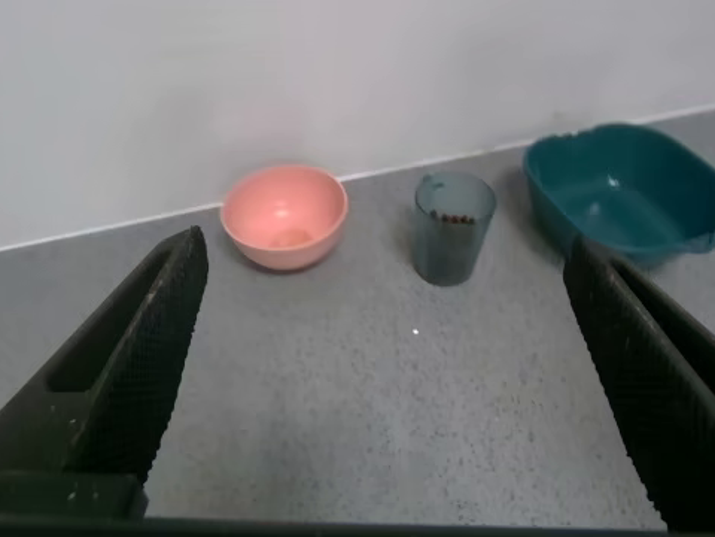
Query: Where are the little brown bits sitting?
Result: The little brown bits are inside the translucent cup.
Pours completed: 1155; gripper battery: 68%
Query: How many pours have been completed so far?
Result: 1155 pours have been completed so far.
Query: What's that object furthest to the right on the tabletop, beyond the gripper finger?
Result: A teal plastic basin
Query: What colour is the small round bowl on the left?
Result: Pink
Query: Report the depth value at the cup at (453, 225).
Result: About 48.3 cm.
